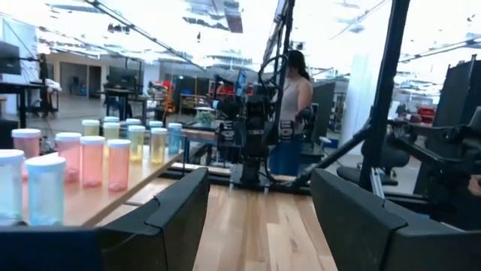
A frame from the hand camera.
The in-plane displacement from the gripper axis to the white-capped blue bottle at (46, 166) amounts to 16.5 cm to the left and 3.1 cm down.
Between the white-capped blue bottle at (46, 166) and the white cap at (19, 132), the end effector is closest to the white-capped blue bottle.
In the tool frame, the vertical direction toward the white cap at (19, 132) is down.
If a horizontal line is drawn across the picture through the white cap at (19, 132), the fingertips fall below it.
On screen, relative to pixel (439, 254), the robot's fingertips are higher.
